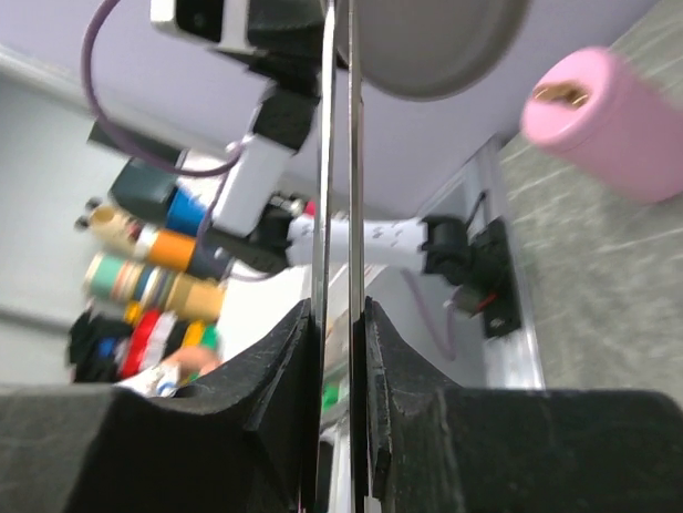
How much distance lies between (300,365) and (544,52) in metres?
0.745

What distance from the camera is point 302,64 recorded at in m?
0.400

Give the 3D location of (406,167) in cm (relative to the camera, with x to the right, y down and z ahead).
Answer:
(13.7, -18.5, 90.5)

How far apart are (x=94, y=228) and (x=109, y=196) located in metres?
0.244

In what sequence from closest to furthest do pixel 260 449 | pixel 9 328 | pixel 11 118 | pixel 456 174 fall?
pixel 260 449
pixel 456 174
pixel 9 328
pixel 11 118

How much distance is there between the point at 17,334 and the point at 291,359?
2701mm

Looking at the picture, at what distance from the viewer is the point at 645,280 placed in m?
0.458

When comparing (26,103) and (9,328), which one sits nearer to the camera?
(9,328)

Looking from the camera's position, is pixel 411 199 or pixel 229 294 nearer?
pixel 411 199

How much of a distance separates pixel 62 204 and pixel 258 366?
291.6cm

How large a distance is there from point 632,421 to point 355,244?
10.3 cm

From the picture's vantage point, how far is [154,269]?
244.7 cm

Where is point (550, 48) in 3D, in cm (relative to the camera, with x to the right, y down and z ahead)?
(33.0, -32.9, 66.8)

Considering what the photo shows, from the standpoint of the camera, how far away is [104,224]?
2432mm

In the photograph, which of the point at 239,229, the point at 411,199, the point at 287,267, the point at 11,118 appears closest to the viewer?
the point at 239,229

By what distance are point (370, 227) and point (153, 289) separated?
2.043m

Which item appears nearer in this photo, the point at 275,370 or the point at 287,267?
the point at 275,370

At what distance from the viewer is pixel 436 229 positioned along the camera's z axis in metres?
0.619

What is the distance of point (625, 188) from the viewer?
47.4 cm

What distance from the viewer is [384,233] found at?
0.618 m

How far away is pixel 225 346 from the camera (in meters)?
2.266

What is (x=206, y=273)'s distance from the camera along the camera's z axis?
2.610 metres

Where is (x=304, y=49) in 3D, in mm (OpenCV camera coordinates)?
(-26, -146, 304)
